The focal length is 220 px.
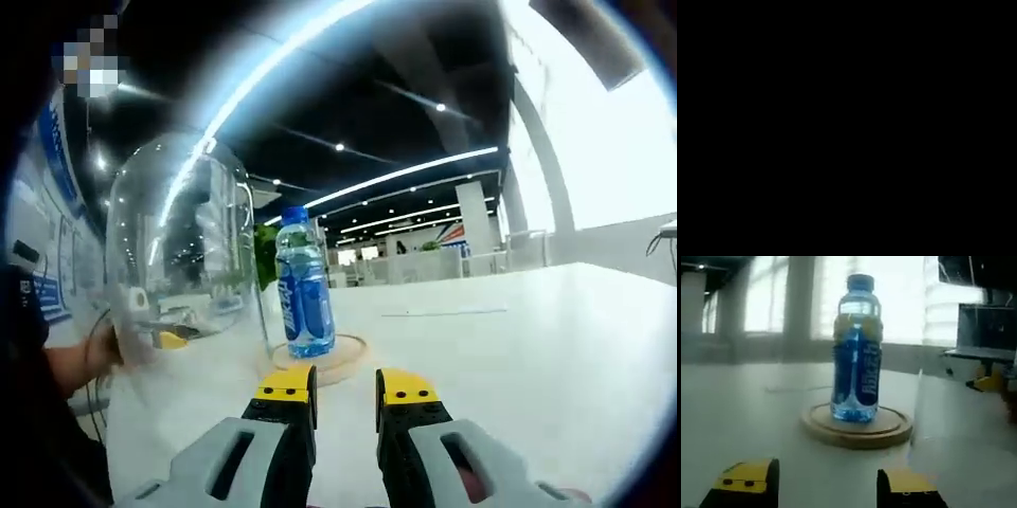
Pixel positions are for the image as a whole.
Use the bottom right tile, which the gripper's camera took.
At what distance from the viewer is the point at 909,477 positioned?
0.100 m

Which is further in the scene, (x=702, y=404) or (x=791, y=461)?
(x=702, y=404)

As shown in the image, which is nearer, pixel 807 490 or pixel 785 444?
pixel 807 490

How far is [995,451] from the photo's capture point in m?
0.246

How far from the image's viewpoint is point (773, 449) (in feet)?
0.799

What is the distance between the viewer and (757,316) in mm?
3709

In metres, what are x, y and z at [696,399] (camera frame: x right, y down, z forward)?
(-0.326, 0.042, 0.398)

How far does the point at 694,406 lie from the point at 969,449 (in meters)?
0.466

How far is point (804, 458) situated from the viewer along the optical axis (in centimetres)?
23.4

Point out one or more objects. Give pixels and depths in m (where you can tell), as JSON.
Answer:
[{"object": "blue Mizone bottle", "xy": [856, 361], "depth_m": 0.297}, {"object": "clear glass dome cover", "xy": [982, 282]}, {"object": "white table", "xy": [702, 429], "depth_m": 0.263}]

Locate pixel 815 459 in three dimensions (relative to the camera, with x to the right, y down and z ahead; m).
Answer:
(-0.036, 0.085, 0.235)

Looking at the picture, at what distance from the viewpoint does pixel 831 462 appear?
23.0 centimetres

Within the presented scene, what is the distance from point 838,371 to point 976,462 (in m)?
0.220

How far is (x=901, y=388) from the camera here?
2.337ft

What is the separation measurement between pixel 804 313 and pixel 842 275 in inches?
29.63

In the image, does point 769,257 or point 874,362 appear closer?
point 874,362

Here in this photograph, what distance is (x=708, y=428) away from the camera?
0.884 ft

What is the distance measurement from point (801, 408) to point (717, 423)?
169mm
